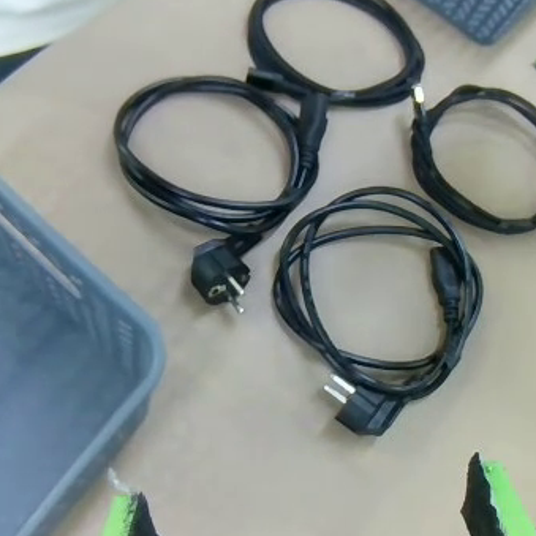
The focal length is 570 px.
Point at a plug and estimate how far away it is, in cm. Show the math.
Location: (367, 411)
Endpoints: (351, 428), (366, 390)
Span in the image = √((366 - 351)² + (428 - 390)²) = 41 px
Physical span ≈ 2.7 cm
Distance = focal length · physical span / span in the image = 570 · 2.7 / 41 = 37.5 cm
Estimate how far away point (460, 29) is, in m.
0.53
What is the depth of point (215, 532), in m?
0.36
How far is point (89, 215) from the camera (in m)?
0.39
